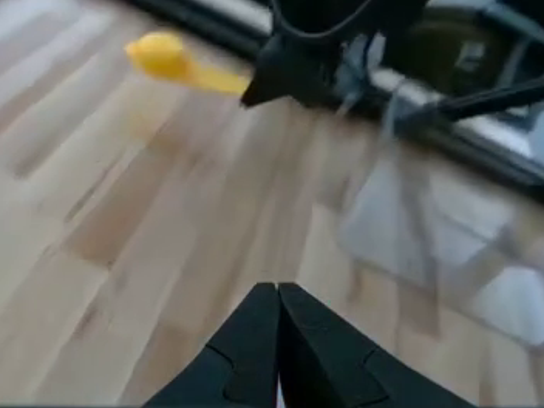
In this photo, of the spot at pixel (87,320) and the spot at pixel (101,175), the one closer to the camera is the spot at pixel (87,320).
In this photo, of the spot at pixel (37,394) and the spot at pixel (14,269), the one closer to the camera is the spot at pixel (37,394).
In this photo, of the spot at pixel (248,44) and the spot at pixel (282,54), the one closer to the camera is the spot at pixel (282,54).
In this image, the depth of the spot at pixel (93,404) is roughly 27.4 centimetres.
